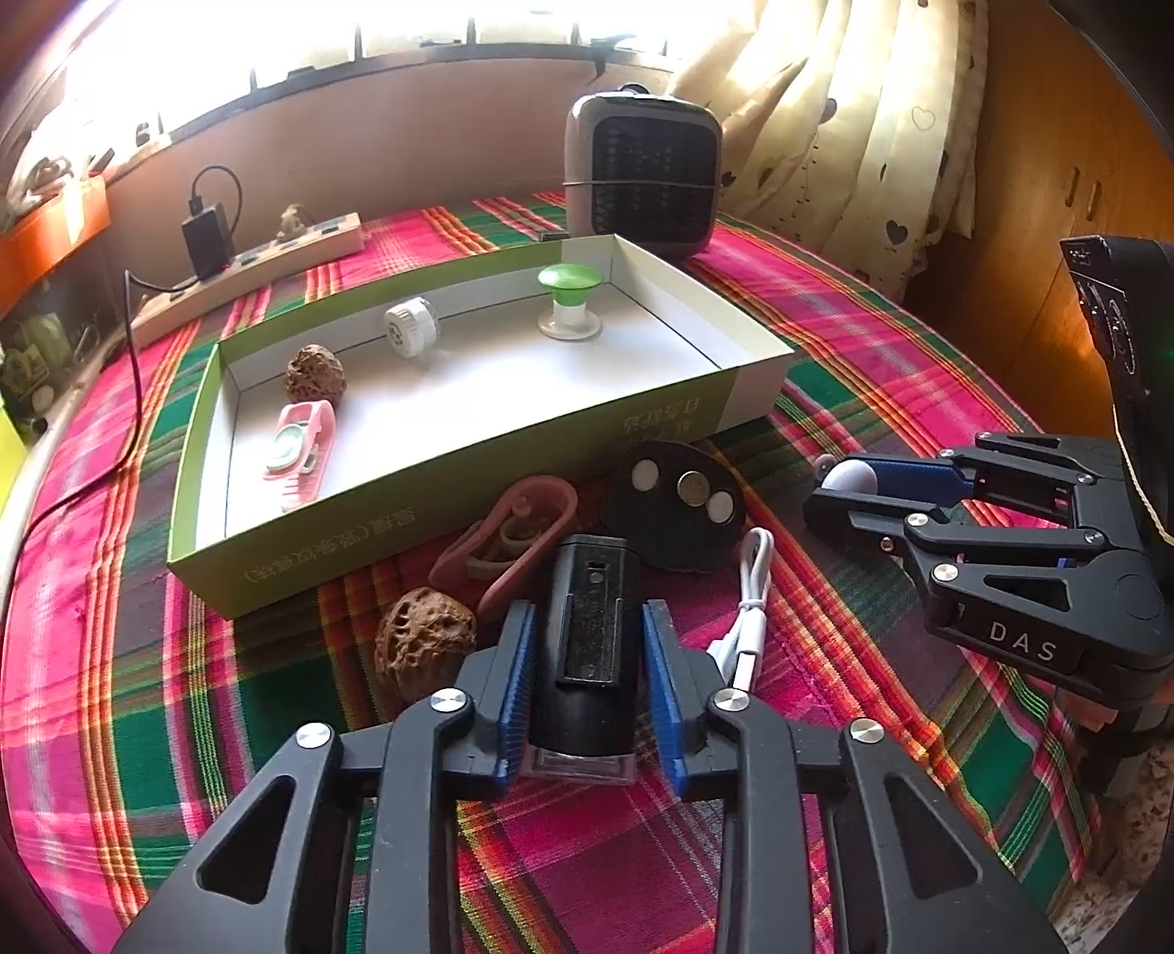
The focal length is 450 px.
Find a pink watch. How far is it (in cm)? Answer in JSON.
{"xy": [301, 452], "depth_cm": 13.8}
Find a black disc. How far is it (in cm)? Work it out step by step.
Position in the image: (676, 536)
Edge pixels: (609, 484), (742, 532)
Size in the image = √((742 − 609)² + (532 − 484)²) = 141 px
Actual size ≈ 4.5 cm
Depth = focal length × actual size / size in the image = 450 × 4.5 / 141 = 14.4 cm
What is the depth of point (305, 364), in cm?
16.2
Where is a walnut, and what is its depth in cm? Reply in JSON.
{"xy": [316, 375], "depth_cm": 16.3}
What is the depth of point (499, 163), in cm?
46.0
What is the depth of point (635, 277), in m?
0.244
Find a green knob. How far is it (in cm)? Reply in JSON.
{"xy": [569, 301], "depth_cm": 21.1}
